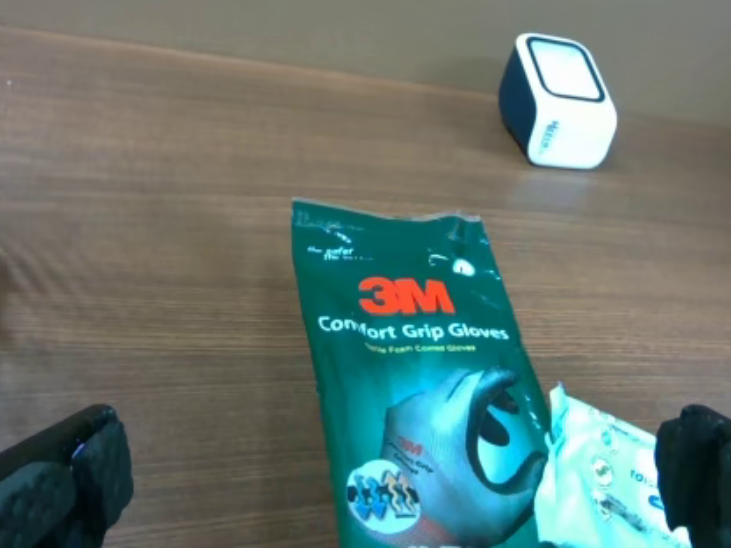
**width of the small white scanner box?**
10.9 cm

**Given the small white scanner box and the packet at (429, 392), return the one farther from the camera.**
the small white scanner box

